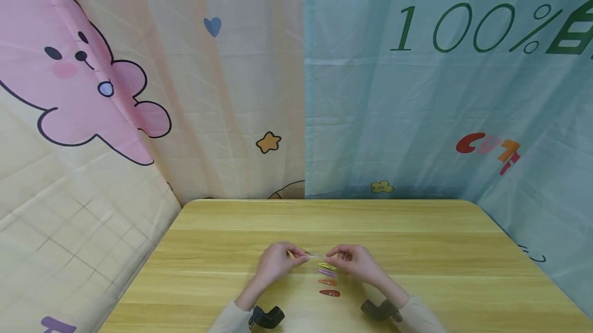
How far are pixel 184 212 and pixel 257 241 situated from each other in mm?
293

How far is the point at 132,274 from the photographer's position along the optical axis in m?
0.57

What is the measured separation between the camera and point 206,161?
706 mm

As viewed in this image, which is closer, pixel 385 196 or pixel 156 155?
pixel 156 155

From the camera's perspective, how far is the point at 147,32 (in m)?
0.49

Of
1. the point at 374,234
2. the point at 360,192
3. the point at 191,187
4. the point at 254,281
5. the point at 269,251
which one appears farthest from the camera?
the point at 360,192

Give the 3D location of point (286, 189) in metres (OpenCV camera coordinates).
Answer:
(-0.046, 0.098, 0.833)

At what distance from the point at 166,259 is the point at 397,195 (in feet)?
2.63

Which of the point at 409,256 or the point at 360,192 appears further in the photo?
the point at 360,192

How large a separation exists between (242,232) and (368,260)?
1.198ft

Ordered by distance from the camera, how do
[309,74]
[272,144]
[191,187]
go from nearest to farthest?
[309,74], [272,144], [191,187]

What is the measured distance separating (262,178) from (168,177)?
0.33 metres

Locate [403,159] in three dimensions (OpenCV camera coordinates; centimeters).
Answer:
(36.2, -2.8, 74.6)

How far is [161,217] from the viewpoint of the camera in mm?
666

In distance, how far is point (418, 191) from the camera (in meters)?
0.83

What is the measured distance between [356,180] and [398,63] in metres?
0.45

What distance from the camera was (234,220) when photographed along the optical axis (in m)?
0.67

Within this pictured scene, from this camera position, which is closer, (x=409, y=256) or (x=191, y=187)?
(x=409, y=256)

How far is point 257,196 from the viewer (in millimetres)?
815

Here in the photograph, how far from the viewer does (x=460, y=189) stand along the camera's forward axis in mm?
826

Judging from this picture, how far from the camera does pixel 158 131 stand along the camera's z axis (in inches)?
25.51

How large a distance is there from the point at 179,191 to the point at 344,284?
0.66 meters

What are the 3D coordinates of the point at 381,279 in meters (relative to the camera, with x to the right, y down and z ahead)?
(0.159, 0.238, 0.412)
